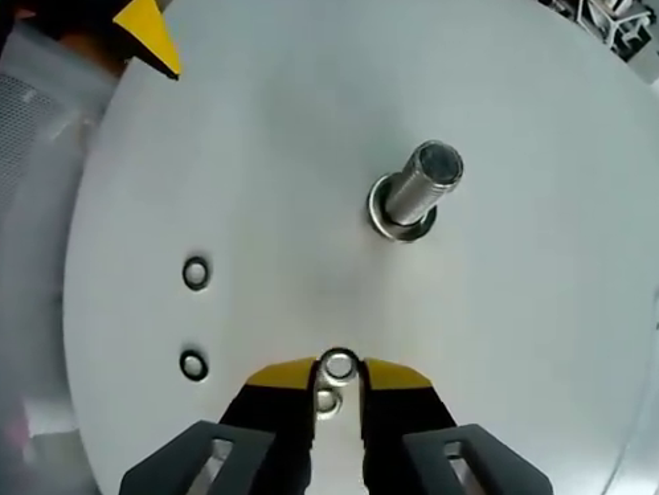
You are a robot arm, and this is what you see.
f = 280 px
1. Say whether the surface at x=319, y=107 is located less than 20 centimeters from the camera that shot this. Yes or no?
Yes
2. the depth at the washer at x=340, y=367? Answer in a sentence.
The camera is 12.5 centimeters from the washer at x=340, y=367.
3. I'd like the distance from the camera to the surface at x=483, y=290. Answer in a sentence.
It's 14.5 centimeters away.
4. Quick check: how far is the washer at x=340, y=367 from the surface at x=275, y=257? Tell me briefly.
~6.5 centimeters
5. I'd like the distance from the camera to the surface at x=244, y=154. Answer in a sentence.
I'd estimate 15.6 centimeters.
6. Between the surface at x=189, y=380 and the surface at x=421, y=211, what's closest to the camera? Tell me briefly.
Looks like the surface at x=421, y=211.
